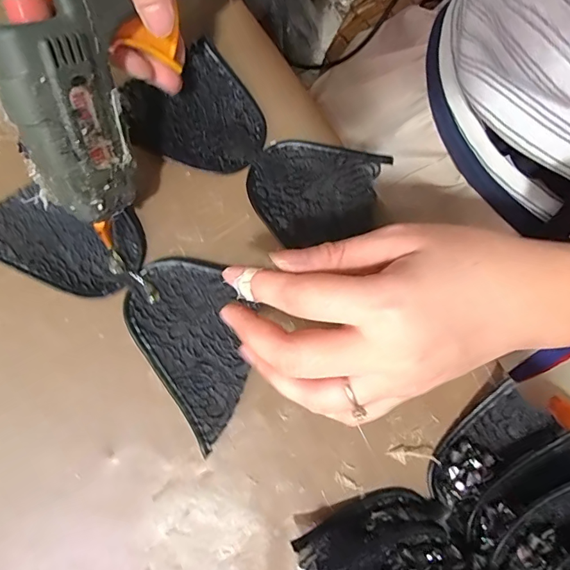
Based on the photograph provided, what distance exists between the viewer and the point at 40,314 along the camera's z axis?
0.284 metres

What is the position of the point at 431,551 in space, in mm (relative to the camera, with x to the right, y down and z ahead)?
(82, 150, 260)

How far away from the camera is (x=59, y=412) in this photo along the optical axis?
0.280 m

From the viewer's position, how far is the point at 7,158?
0.987 ft

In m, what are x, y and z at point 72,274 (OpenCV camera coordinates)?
(-0.145, -0.008, 0.289)

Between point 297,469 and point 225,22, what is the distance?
1.042ft

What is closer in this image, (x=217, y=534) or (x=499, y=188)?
(x=217, y=534)

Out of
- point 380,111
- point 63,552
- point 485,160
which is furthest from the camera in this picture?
point 380,111

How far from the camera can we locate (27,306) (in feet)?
0.933

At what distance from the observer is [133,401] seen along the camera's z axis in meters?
0.283

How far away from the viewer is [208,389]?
279 millimetres

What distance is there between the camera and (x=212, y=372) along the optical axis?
0.922ft

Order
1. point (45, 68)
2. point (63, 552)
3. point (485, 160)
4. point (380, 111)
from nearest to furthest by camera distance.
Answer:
point (45, 68)
point (63, 552)
point (485, 160)
point (380, 111)

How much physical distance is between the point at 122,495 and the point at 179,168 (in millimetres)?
218

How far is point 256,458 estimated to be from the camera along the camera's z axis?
0.282m

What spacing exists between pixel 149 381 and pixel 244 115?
0.195 m

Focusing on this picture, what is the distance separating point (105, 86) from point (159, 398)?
18.8 cm

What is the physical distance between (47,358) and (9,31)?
0.636ft

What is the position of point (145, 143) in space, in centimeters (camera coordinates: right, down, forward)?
(-9.9, -10.0, 29.8)

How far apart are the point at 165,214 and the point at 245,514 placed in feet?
0.662

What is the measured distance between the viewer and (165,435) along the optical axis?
0.280 metres

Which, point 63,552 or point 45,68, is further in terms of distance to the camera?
point 63,552
